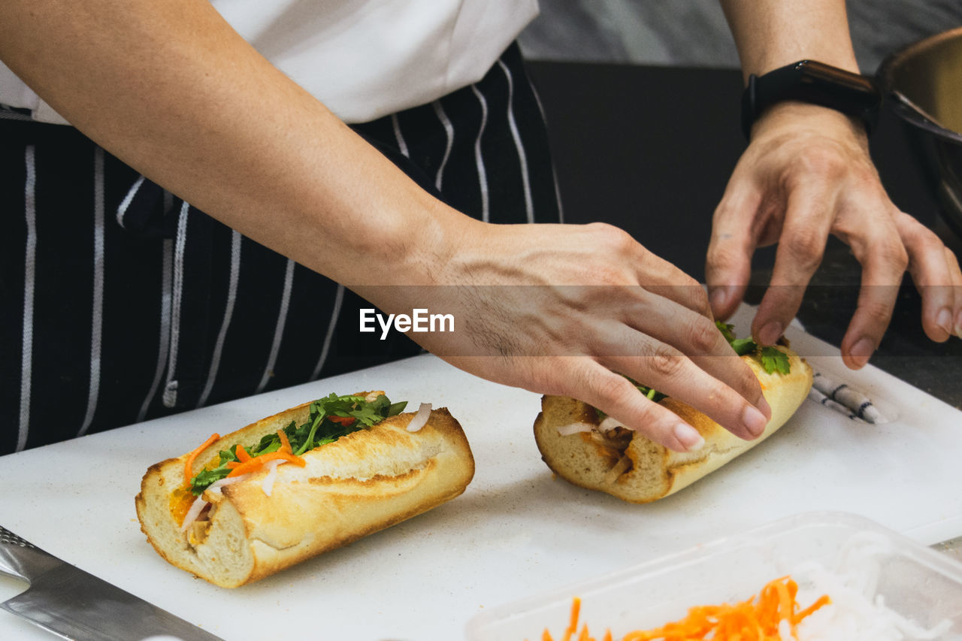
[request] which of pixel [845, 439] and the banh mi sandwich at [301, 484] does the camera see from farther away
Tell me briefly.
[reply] My answer is pixel [845, 439].
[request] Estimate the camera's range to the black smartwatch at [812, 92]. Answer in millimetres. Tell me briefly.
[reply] About 710 mm from the camera.
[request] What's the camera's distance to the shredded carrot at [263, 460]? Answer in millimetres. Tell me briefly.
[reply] About 564 mm from the camera.
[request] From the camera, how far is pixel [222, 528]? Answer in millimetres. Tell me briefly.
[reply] About 545 mm.
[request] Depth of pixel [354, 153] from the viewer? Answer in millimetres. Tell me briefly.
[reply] 542 mm or so.
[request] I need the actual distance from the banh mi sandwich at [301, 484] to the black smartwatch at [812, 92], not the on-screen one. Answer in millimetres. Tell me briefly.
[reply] About 344 mm apart.
